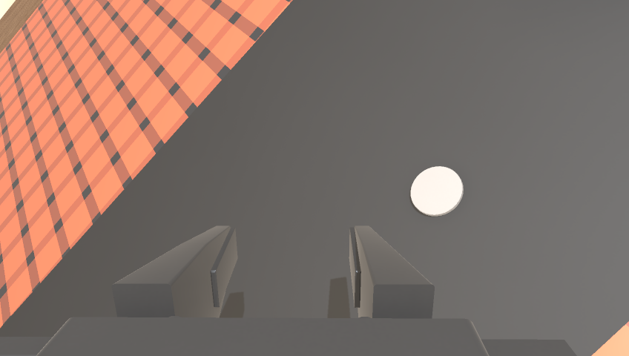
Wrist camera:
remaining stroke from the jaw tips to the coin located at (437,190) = 1.7 inches.
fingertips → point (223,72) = 7.3 inches.
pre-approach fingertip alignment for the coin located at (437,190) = 2.2 inches right, 0.0 inches up.
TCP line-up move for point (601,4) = 4.7 inches right, 2.8 inches up.
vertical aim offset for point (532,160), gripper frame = 0.6 inches up.
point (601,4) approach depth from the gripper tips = 2.6 inches.
